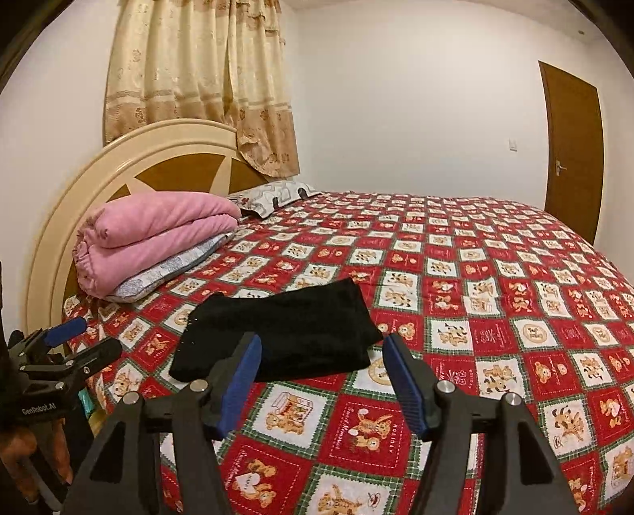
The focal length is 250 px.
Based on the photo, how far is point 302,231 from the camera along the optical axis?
831 millimetres

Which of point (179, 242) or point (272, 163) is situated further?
point (272, 163)

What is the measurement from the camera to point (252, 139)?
1361 millimetres

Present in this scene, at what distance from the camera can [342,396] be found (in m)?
0.264

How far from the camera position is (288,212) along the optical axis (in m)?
1.123

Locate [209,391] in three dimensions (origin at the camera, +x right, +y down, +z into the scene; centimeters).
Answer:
(-3.7, 4.5, 7.0)

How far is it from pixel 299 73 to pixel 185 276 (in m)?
2.399

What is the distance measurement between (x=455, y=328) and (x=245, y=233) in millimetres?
752

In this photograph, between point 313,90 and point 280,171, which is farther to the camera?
point 313,90

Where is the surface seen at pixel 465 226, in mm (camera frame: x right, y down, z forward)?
(554, -126, 804)

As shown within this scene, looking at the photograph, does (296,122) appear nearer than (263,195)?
No

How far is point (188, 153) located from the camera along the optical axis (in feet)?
3.288

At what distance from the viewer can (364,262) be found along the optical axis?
1.949ft

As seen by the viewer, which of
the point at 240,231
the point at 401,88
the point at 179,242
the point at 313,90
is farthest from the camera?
the point at 313,90

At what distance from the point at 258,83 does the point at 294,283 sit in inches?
63.10

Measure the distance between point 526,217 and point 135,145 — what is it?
178.6cm

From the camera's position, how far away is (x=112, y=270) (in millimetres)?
441

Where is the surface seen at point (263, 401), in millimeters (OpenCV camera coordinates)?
(-68, 179, 266)

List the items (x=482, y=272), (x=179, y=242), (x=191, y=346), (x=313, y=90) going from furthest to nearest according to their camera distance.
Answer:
(x=313, y=90) → (x=179, y=242) → (x=482, y=272) → (x=191, y=346)

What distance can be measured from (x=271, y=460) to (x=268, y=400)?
0.083 m

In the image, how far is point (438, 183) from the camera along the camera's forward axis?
204.8cm

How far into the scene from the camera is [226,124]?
122.1 cm

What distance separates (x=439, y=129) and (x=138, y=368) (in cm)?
249.6
